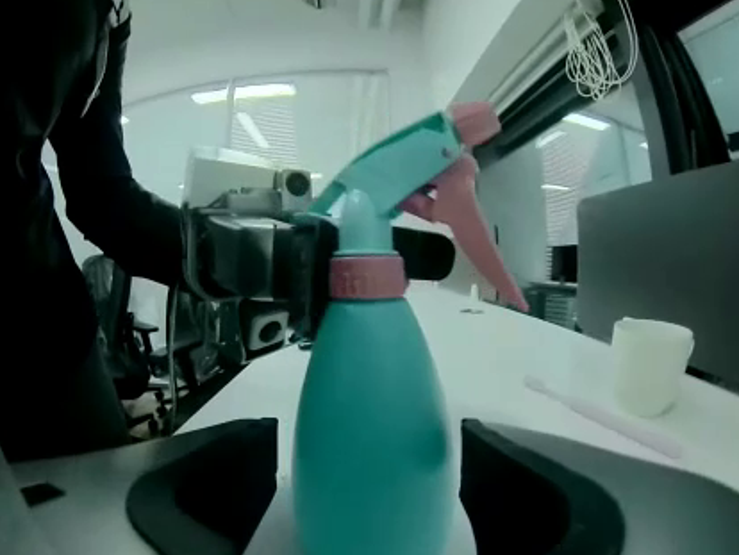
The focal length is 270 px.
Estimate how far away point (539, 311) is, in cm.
181.2
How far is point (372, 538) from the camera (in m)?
0.063
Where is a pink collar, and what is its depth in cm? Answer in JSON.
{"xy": [365, 279], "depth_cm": 8.6}
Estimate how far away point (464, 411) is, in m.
0.241
